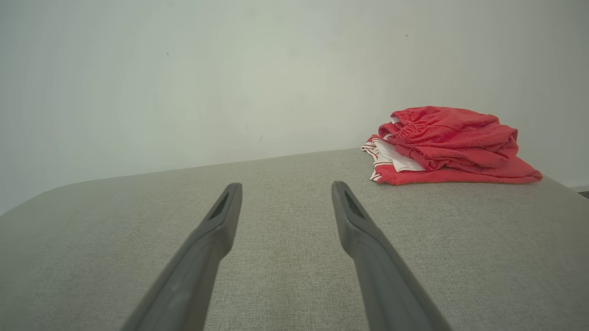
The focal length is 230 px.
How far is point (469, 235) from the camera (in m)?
0.232
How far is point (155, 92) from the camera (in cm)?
59.9
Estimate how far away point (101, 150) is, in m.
0.675
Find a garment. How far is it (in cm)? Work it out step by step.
Position in the image: (454, 139)
Edge pixels: (454, 108), (455, 181)
Apparent size = sqrt((455 - 454)^2 + (181 - 108)^2) = 73 px
Real size: about 10.8 cm
Depth = focal length * real size / apparent size = 230 * 10.8 / 73 = 34.0 cm
